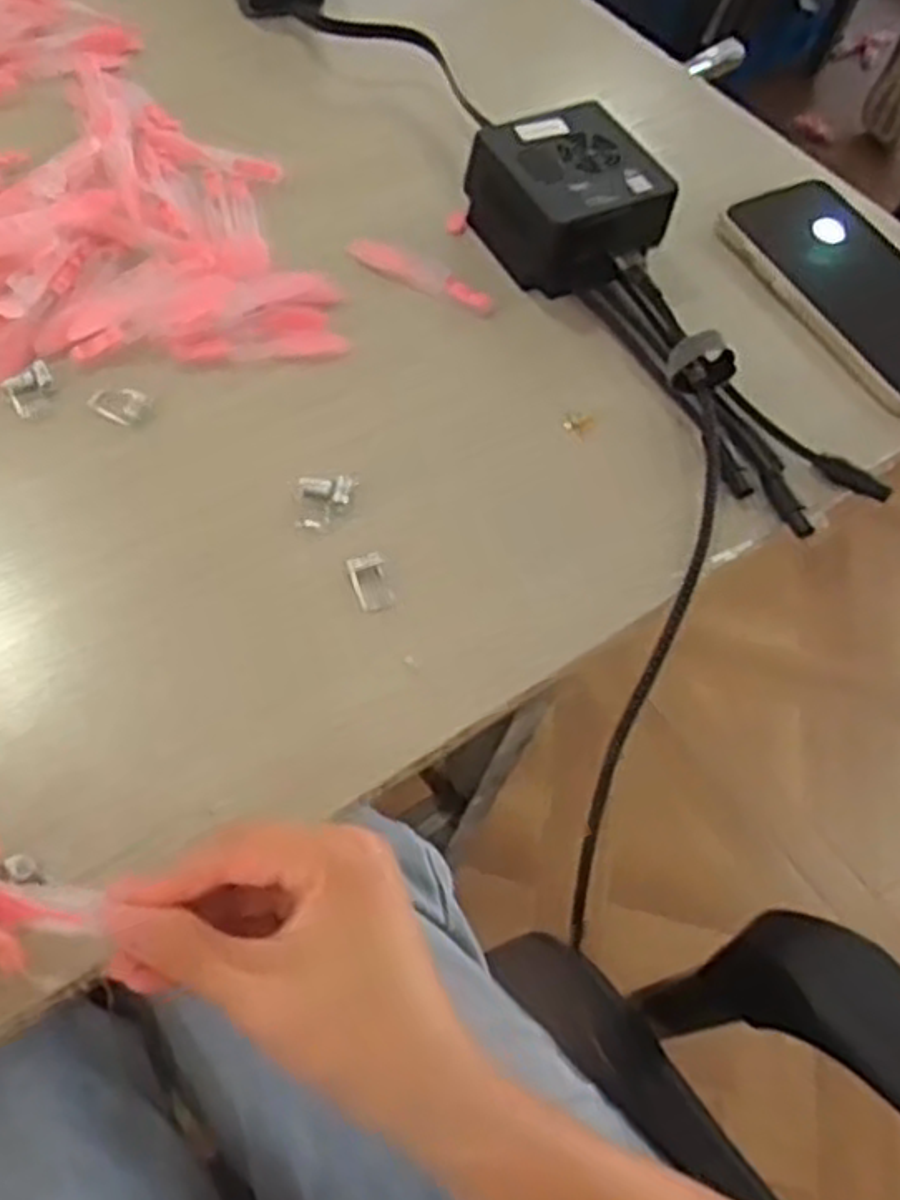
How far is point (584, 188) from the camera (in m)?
0.498
